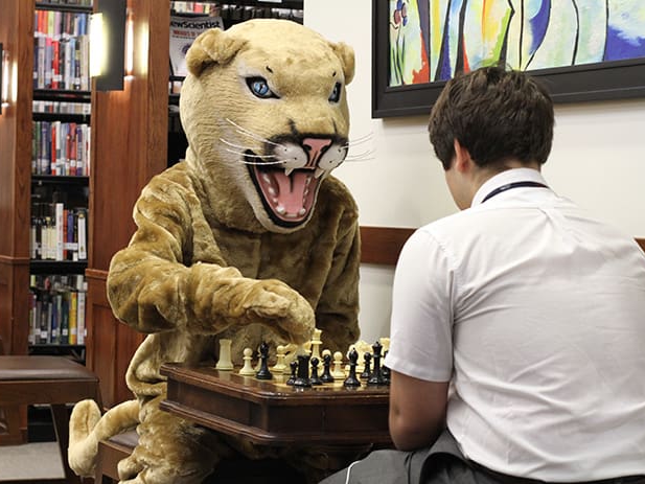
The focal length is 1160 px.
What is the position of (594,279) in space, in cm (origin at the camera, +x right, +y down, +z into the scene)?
(43, 6, 183)

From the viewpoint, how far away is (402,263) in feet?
6.21

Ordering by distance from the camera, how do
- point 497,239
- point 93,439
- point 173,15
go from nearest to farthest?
point 497,239
point 93,439
point 173,15

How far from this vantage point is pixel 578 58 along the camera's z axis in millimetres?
2640

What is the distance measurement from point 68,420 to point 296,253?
176cm

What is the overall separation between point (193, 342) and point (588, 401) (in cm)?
127

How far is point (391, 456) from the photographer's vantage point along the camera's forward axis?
1.99 m

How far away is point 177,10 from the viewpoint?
21.0 ft

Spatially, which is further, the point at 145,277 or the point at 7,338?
the point at 7,338

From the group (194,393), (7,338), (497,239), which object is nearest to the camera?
(497,239)

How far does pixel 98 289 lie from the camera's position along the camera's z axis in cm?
501

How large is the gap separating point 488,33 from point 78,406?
5.35 feet

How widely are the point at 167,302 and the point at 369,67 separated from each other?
1.26 metres

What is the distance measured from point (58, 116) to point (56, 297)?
1.10 m

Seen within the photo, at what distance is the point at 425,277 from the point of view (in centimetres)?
184

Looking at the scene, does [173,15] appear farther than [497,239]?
Yes

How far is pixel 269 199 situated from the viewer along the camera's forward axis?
9.37ft

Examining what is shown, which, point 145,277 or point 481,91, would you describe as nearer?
point 481,91

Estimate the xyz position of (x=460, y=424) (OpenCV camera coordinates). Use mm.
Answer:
(222, 295, 1872)

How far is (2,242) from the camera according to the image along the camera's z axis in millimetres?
6430

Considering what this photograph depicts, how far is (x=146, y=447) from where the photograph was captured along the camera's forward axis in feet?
8.91

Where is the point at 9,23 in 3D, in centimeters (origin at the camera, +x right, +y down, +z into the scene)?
(-171, -120, 636)

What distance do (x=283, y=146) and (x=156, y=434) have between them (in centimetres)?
74
